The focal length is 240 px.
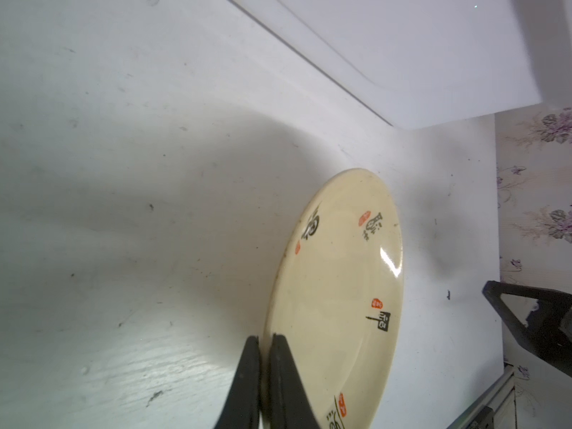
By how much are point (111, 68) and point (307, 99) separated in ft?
0.461

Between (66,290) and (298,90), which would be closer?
(66,290)

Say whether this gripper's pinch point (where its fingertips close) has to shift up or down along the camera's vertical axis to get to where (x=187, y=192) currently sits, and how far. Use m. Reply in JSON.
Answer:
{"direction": "up", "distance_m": 0.061}

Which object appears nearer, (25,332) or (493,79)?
(25,332)

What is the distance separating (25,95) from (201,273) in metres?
0.113

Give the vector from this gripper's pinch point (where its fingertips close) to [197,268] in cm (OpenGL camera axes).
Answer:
(-4.6, 1.9, -4.5)

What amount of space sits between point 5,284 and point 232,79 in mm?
154

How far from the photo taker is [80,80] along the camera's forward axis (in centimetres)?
10.7

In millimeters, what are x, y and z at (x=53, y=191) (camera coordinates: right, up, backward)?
(-104, 10, -100)

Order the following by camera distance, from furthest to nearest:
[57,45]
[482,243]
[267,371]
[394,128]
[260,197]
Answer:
[482,243], [394,128], [260,197], [57,45], [267,371]

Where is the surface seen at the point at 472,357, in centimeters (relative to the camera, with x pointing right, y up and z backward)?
(32.0, -23.2, -44.6)

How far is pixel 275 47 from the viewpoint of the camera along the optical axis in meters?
0.184

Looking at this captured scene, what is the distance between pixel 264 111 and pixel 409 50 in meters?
0.110

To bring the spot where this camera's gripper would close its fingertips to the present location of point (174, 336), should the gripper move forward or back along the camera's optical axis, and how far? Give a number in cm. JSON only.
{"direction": "forward", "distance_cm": 3.6}

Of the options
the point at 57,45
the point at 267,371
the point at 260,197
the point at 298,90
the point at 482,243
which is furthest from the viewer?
the point at 482,243

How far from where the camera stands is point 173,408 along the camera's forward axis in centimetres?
13.0

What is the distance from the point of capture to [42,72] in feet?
0.322

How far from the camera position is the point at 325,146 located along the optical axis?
0.217 meters

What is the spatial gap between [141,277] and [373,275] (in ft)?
0.534

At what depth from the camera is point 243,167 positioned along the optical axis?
6.39 inches

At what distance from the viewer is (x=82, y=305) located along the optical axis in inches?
4.16

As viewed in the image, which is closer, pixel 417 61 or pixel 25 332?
pixel 25 332

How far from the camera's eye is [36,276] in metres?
0.096

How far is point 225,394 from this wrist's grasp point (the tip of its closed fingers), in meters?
0.085

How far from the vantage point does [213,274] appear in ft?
0.484

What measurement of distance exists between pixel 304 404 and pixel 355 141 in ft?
0.738

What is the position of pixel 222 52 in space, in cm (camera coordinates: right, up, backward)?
(-4.2, 10.0, -15.5)
